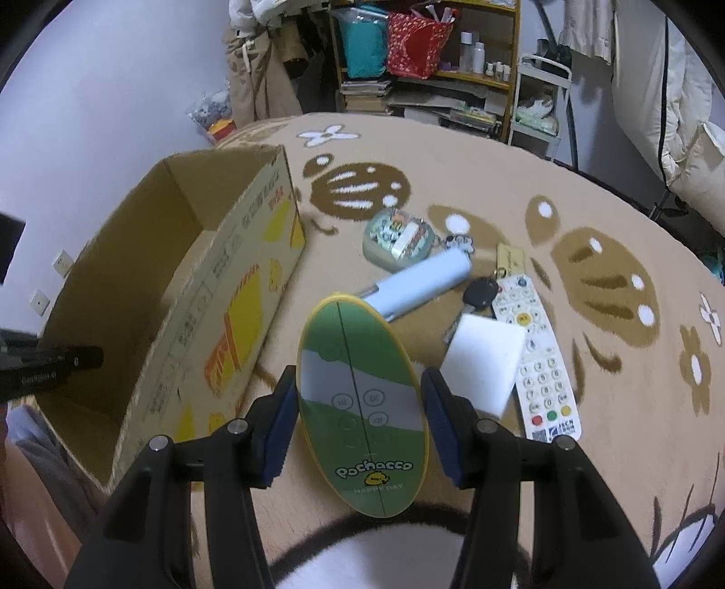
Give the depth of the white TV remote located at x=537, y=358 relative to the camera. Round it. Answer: Around 17 cm.
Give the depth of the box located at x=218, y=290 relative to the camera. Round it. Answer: Around 14 cm.
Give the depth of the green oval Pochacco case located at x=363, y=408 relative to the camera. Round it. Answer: Around 11 cm.
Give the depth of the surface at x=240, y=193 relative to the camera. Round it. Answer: Around 22 cm.
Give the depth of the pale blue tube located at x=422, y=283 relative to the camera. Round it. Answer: Around 21 cm.
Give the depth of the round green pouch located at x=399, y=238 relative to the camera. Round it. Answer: Around 23 cm.
